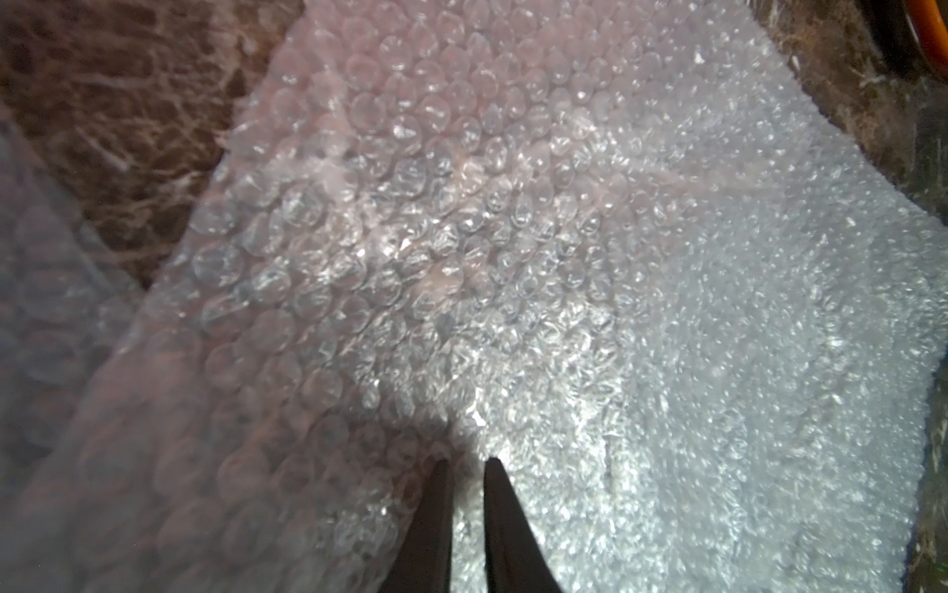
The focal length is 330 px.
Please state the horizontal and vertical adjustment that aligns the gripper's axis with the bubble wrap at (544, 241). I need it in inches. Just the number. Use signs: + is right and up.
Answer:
(1.1, 1.9)
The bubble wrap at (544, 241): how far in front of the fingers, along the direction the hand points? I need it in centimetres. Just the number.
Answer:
4.8
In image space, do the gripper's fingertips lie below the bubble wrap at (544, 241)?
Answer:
yes
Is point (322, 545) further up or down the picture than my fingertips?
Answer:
down
